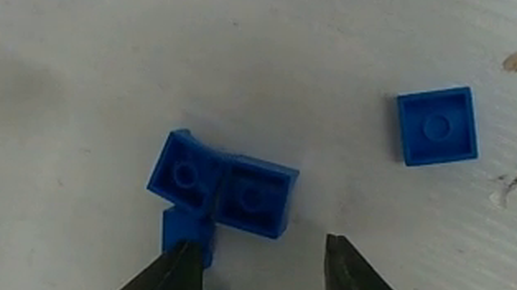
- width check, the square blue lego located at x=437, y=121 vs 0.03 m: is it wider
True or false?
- False
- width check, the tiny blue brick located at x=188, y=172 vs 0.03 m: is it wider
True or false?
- False
